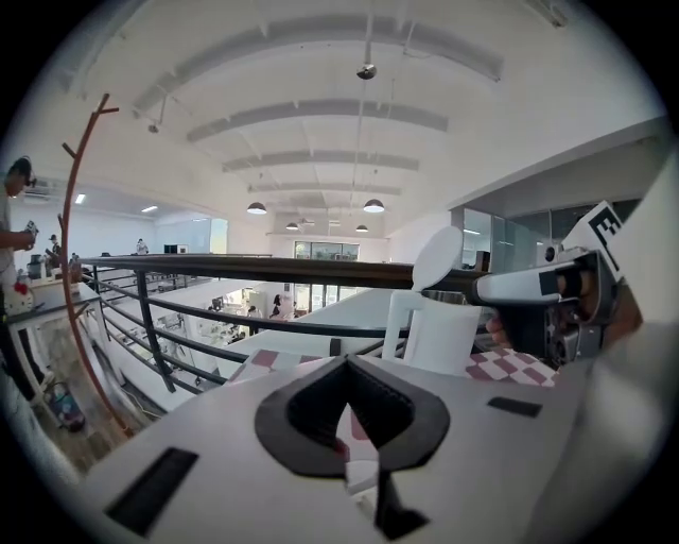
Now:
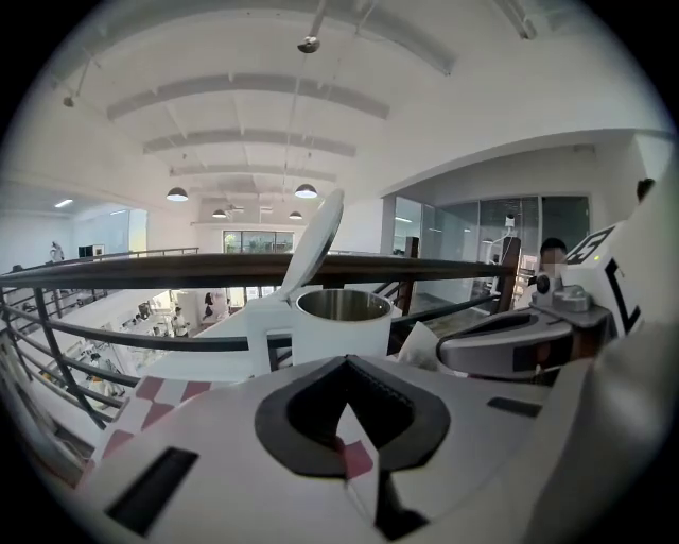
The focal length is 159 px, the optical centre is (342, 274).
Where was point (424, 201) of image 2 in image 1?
[494, 212]
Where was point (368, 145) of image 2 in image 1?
[432, 157]
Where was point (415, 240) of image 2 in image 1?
[486, 255]
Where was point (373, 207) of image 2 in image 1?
[441, 220]
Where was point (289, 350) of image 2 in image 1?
[381, 340]
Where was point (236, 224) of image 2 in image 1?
[306, 236]
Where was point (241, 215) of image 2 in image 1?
[312, 228]
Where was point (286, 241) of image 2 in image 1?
[351, 253]
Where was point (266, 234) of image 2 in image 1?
[333, 245]
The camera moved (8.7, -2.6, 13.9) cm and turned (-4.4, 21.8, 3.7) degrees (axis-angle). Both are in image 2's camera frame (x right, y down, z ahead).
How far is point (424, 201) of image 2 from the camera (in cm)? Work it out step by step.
In image 1: (494, 212)
Lens distortion: too large to triangulate
Depth ≈ 355.4 cm
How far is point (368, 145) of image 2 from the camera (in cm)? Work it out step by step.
In image 1: (432, 157)
Lens distortion: too large to triangulate
Depth ≈ 301.2 cm
